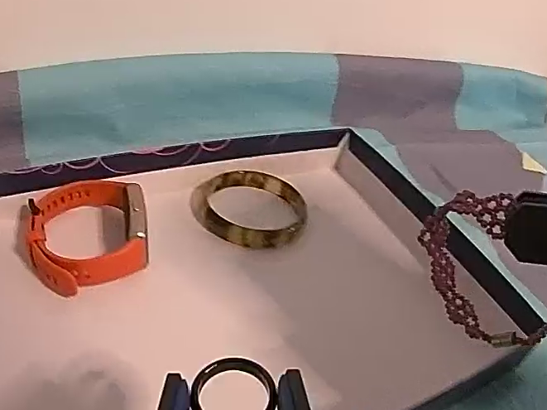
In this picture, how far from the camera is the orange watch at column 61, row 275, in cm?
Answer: approximately 21.8 cm
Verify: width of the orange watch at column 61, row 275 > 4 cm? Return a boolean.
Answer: true
